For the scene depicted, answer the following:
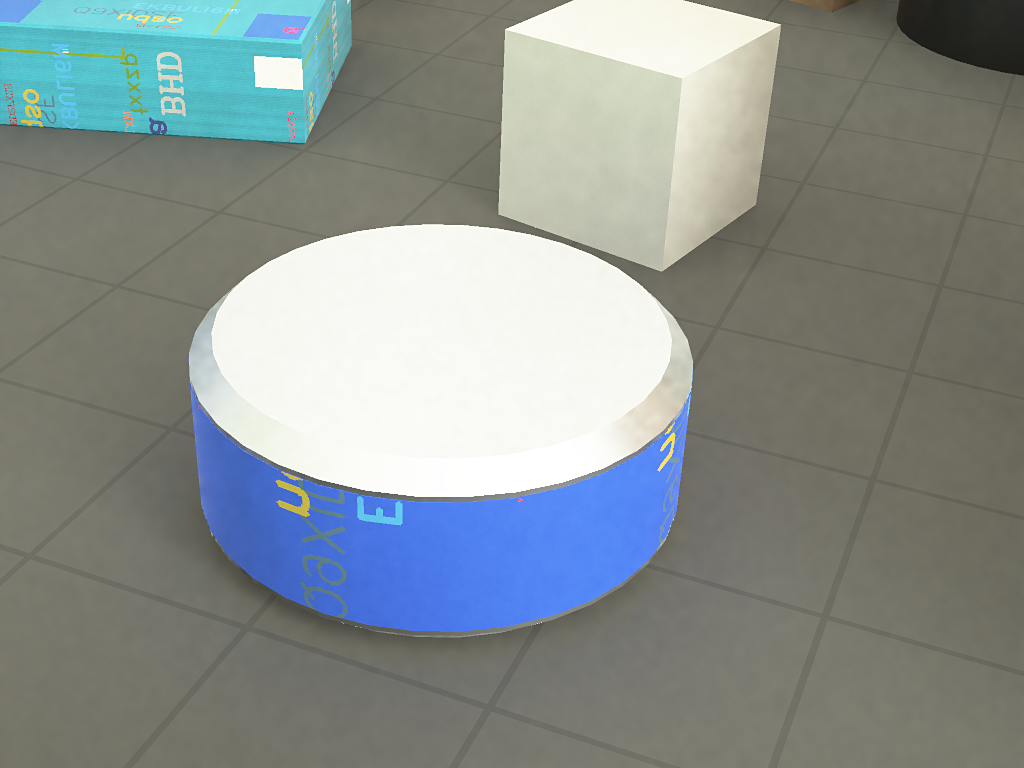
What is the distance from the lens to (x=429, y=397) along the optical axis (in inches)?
8.94

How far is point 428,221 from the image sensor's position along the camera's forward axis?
358 mm

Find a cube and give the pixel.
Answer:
(635, 123)

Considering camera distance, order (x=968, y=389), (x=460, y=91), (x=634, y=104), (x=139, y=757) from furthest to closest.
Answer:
(x=460, y=91) > (x=634, y=104) > (x=968, y=389) > (x=139, y=757)

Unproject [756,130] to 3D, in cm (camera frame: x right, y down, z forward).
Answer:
(6.0, -6.2, 35.7)

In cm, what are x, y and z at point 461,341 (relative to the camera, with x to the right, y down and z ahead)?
(-0.8, -0.7, 24.2)

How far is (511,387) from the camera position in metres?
0.230

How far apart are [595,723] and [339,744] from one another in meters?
0.038

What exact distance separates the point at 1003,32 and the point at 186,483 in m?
0.315

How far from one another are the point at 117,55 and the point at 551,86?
0.124 m

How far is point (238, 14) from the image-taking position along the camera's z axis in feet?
1.290

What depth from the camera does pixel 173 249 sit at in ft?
1.116

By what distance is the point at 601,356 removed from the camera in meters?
0.239

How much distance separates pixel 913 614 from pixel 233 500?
11.3 centimetres

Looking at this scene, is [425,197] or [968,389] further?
[425,197]

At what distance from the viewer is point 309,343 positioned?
23.9 centimetres

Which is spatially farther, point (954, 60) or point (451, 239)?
point (954, 60)

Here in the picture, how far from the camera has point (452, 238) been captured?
273 millimetres
